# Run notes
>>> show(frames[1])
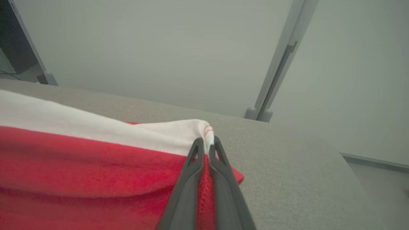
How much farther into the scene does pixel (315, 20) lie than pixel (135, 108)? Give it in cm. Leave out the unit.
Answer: 7.6
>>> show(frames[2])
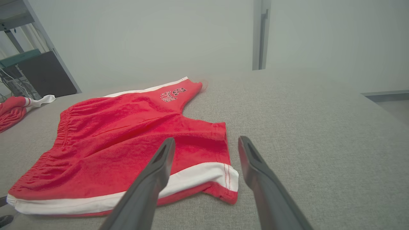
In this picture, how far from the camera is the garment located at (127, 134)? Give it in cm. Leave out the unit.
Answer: 25.8
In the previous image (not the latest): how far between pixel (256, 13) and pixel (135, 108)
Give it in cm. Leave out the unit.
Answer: 44.3
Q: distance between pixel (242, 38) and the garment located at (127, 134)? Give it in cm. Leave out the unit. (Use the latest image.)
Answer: 65.6
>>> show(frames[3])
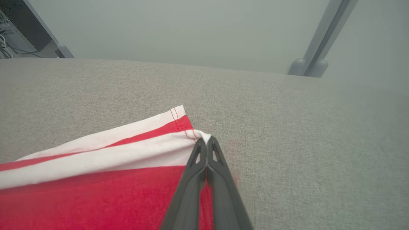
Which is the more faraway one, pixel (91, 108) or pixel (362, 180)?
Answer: pixel (91, 108)
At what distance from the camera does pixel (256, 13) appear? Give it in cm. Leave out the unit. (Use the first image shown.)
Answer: 46.2
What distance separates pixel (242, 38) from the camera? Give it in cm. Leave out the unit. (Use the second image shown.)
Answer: 68.3
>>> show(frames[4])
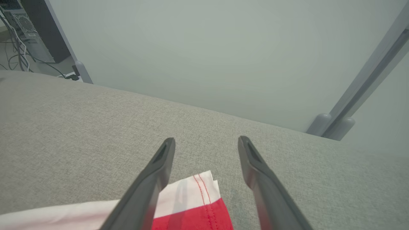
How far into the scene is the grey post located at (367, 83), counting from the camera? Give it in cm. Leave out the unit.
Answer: 37.1
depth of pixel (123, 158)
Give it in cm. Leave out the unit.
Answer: 17.7
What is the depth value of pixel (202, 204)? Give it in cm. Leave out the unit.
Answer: 14.5
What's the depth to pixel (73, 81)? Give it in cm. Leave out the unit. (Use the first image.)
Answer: 71.1
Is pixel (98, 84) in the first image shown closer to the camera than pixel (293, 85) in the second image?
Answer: no
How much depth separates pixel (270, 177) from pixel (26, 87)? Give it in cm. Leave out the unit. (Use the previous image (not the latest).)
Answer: 10.6
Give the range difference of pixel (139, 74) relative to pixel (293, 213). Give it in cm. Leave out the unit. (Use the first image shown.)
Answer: 42.3
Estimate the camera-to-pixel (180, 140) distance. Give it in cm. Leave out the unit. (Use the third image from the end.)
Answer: 22.2
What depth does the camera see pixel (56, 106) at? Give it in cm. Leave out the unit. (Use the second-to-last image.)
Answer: 22.6
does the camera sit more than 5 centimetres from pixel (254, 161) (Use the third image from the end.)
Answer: yes
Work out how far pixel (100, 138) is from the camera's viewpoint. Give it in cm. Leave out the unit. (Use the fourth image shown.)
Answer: 19.7
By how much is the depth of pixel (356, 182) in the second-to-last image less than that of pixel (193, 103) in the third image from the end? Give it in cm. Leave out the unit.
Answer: 18.7
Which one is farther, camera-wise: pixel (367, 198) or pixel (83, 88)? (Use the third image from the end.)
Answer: pixel (83, 88)
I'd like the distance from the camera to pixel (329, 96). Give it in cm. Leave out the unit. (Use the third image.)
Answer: 21.8
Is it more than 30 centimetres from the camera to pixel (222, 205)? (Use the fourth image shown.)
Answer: no
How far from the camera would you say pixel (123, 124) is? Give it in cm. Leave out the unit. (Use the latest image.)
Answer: 21.9
